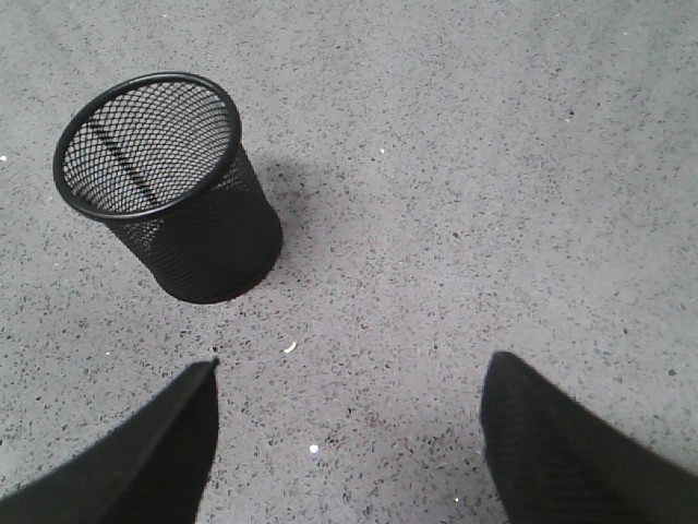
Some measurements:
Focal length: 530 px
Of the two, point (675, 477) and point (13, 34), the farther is point (13, 34).
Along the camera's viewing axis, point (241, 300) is 31.1 centimeters out.
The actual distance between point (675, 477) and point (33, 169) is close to 42.4 centimeters.
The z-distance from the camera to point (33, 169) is 38.5 centimeters.
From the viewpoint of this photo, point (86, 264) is 33.6 centimeters away.
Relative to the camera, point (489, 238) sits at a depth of 31.3 centimeters.
